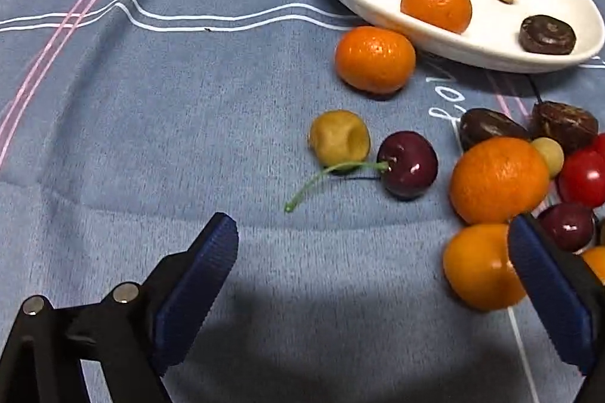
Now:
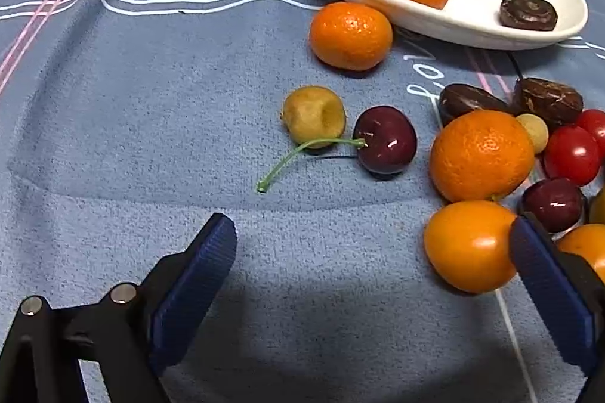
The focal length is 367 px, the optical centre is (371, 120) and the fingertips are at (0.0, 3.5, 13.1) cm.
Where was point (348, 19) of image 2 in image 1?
[373, 44]
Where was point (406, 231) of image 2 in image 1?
[425, 250]
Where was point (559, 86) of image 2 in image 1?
[576, 111]
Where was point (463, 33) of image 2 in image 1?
[484, 57]
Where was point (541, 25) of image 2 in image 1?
[559, 48]
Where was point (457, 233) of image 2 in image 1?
[474, 252]
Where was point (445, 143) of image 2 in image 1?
[466, 168]
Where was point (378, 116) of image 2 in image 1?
[401, 141]
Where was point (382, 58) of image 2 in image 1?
[405, 81]
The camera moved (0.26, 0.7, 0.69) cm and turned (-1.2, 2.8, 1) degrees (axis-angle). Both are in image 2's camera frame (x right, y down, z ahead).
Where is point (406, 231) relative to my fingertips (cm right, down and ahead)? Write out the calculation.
Same point in image 1: (425, 250)
Lens distortion: small
Without the rotation = (425, 250) rotated by (1.2, -2.8, -1) degrees = (409, 240)
Parallax in y = 240 - 231 = 9 px, too small to triangulate
Estimated depth ≈ 14.4 cm
Right of the camera = (x - centre x) × depth / focal length = (406 - 371) × 14.4 / 367 = 1.4 cm
Down from the camera = (y - centre y) × depth / focal length = (231 - 120) × 14.4 / 367 = 4.4 cm
From the fingertips = (right, down, depth) - fingertips = (1.4, 4.4, 14.4) - (0.0, 3.5, 13.1) = (1.4, 0.9, 1.3) cm
Between the fingers? maybe
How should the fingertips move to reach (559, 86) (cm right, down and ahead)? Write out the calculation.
Same point in image 1: (576, 111)
Lens distortion: too large to triangulate
Estimated depth ≈ 18.2 cm
Right of the camera ≈ 10.3 cm
Down from the camera ≈ -1.8 cm
From the fingertips = (right, down, depth) - fingertips = (10.3, -1.8, 18.2) - (0.0, 3.5, 13.1) = (10.3, -5.3, 5.1) cm
Between the fingers? no
